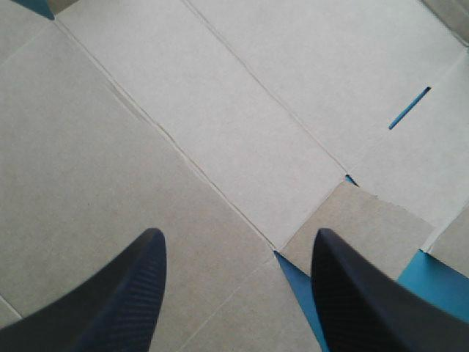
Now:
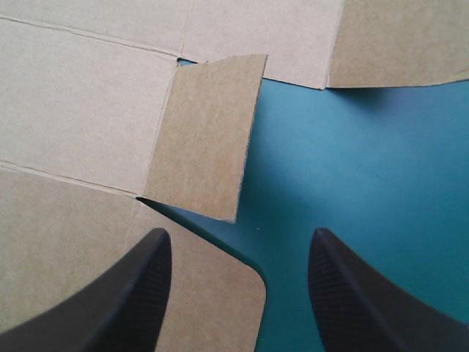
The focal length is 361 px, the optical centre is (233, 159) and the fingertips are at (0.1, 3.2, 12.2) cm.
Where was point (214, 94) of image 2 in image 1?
[378, 223]
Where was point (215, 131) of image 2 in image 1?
[372, 250]
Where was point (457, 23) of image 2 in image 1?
out of view
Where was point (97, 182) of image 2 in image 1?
[255, 225]
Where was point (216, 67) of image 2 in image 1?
[385, 206]
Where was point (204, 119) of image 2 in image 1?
[363, 235]
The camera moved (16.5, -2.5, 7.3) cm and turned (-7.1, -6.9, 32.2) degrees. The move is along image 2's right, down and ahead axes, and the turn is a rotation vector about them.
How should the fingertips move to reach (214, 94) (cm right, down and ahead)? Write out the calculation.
In image 1: (378, 223)
Lens distortion: small
With the camera's turn undone = (378, 223) rotated by (7.1, 6.9, -32.2) degrees = (429, 78)
Shift in x = 429 - 214 = 215 px
Pixels from centre = 429 - 233 = 196 px
Depth = (focal length × move right - pixels from centre × move ahead) / shift = (361 × 16.5 - 196 × 7.3) / 215 = (5956.5 - 1430.8) / 215 = 4525.7 / 215 = 21.0 cm
Right of the camera = (x - centre x) × depth / focal length = (214 - 233) × 21.0 / 361 = -1.1 cm
Down from the camera = (y - centre y) × depth / focal length = (94 - 159) × 21.0 / 361 = -3.8 cm
Offset = (right, down, depth) - fingertips = (-1.1, -3.8, 21.0) - (0.1, 3.2, 12.2) = (-1.2, -7.0, 8.8) cm
Between the fingers? no
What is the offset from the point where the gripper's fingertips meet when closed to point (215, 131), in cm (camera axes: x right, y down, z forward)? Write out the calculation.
In image 1: (372, 250)
Lens distortion: small
With the camera's turn undone = (372, 250) rotated by (7.1, 6.9, -32.2) degrees = (438, 106)
Shift in x = 438 - 215 = 223 px
Pixels from centre = 438 - 233 = 205 px
Depth = (focal length × move right - pixels from centre × move ahead) / shift = (361 × 16.5 - 205 × 7.3) / 223 = (5956.5 - 1496.5) / 223 = 4460 / 223 = 20.0 cm
Right of the camera = (x - centre x) × depth / focal length = (215 - 233) × 20.0 / 361 = -1.0 cm
Down from the camera = (y - centre y) × depth / focal length = (131 - 159) × 20.0 / 361 = -1.6 cm
Offset = (right, down, depth) - fingertips = (-1.0, -1.6, 20.0) - (0.1, 3.2, 12.2) = (-1.1, -4.8, 7.8) cm
Between the fingers? no
